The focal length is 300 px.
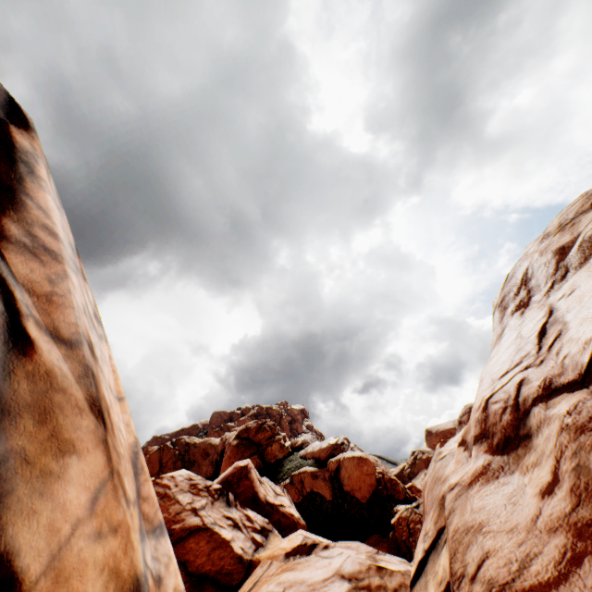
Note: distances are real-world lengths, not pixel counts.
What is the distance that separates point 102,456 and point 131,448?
2.00 meters

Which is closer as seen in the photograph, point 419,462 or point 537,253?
point 537,253

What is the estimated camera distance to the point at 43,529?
2430mm

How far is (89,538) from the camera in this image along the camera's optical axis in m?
2.91

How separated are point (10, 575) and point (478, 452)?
859 centimetres

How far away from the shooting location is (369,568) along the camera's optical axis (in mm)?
8906

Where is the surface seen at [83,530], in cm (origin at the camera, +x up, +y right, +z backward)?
(-227, -206, -287)

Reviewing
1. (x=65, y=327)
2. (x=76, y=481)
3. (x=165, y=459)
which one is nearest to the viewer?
(x=76, y=481)

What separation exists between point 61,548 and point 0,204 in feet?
12.9

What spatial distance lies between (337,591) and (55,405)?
9.24 m

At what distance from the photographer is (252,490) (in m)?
19.0

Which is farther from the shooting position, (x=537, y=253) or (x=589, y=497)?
(x=537, y=253)

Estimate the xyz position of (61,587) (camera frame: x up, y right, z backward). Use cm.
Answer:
(-239, -192, -242)

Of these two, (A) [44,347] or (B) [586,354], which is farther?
(B) [586,354]

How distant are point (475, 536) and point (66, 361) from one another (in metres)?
7.23

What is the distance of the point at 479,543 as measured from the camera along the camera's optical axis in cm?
513

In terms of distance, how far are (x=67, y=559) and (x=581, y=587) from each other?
5620 mm

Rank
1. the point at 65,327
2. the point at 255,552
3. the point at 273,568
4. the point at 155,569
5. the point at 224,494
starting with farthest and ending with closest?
the point at 224,494 > the point at 255,552 > the point at 273,568 > the point at 155,569 > the point at 65,327

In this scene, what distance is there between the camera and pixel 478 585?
177 inches

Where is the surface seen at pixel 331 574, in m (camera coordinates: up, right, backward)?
(-8.30, 1.06, -8.80)

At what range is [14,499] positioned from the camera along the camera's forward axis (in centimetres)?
227

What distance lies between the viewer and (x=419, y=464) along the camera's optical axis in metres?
70.2

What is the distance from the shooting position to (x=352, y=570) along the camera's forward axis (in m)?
8.70
